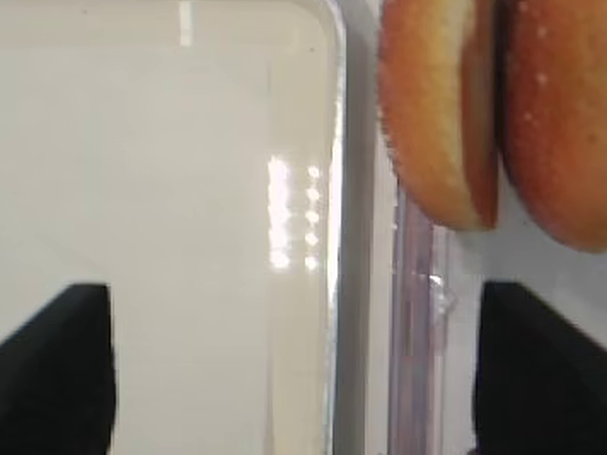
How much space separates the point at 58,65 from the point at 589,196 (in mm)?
209

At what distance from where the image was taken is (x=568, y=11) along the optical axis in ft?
0.623

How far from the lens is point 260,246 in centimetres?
30.6

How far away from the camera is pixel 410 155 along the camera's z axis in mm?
199

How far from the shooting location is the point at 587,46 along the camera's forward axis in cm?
18.6

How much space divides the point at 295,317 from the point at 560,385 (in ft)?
0.709

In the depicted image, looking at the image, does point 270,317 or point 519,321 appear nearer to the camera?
point 519,321

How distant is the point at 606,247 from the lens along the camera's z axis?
21.3cm

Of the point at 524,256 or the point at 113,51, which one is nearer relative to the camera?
the point at 524,256

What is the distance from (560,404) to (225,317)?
0.743 feet

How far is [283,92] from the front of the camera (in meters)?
0.300

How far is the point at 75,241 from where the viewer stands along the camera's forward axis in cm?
32.1

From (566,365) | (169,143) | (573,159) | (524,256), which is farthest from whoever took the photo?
(169,143)

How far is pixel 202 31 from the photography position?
0.998ft

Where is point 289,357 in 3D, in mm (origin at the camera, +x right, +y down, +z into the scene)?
(-5, 47, 306)

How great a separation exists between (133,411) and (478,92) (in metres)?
0.191

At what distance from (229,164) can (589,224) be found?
0.466ft

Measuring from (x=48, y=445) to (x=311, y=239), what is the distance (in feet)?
0.685

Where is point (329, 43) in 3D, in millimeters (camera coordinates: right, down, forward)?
(9, -65, 292)

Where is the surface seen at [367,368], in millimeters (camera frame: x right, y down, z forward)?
(23, 50, 301)

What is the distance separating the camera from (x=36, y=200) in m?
0.324

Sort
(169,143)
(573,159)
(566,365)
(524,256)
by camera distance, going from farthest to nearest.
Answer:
(169,143)
(524,256)
(573,159)
(566,365)
